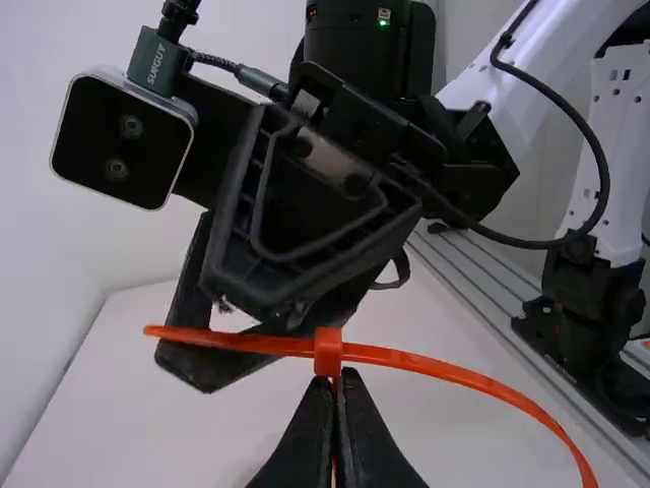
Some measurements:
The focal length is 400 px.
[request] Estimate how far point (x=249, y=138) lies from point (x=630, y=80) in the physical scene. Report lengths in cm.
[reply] 36.9 cm
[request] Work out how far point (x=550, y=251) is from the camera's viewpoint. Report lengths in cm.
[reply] 43.1 cm
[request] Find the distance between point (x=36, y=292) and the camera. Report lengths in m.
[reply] 0.646 m
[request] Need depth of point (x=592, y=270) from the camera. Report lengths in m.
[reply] 0.393 m
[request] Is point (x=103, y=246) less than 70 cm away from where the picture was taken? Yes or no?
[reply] no
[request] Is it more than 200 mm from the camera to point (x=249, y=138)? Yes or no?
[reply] no
